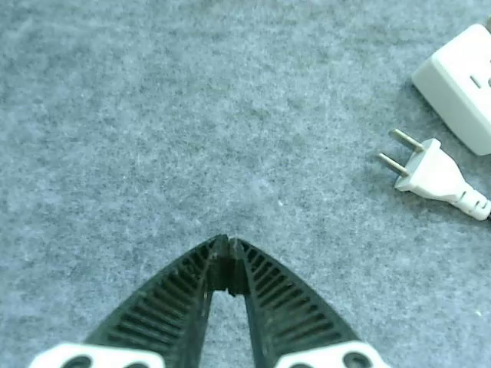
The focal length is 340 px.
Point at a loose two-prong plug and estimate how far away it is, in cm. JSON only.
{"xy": [430, 172], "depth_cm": 14.0}
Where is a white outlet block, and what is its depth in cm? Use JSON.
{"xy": [460, 80], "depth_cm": 13.8}
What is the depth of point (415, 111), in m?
0.16
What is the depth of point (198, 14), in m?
0.16
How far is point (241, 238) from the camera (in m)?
0.14
